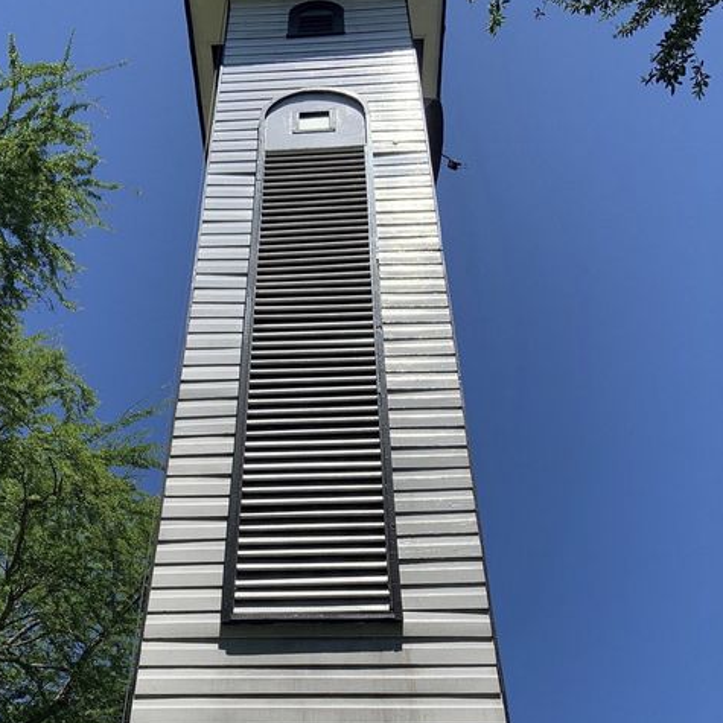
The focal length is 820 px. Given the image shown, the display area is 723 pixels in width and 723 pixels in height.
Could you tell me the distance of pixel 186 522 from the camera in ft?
18.9

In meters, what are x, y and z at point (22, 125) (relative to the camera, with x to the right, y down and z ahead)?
(-3.63, -2.53, 8.67)

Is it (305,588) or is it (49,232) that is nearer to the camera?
(305,588)

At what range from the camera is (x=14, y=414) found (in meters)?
9.31

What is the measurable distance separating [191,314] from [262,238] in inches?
48.3

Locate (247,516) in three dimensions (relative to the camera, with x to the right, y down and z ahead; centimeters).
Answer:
(-81, 111, 581)

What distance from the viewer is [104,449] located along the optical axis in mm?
10291

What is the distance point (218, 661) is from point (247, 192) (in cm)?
517

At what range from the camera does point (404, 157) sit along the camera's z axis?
9025 millimetres

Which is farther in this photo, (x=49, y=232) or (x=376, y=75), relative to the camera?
(x=376, y=75)

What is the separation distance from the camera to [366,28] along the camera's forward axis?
11687 mm

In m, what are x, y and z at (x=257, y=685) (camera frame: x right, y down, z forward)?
(-0.62, 1.95, 4.91)

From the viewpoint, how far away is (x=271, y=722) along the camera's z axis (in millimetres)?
4748

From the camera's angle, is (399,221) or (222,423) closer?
(222,423)

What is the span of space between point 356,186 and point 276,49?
3.83 m

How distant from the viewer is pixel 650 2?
5444 mm

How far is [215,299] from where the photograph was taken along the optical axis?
7451 mm

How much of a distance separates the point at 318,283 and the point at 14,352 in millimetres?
4338

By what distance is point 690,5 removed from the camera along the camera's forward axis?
17.7ft

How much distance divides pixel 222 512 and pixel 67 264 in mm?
4571

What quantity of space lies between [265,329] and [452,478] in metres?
2.18

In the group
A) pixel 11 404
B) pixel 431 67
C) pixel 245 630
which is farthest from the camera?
pixel 431 67

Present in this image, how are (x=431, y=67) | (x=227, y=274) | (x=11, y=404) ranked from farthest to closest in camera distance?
1. (x=431, y=67)
2. (x=11, y=404)
3. (x=227, y=274)
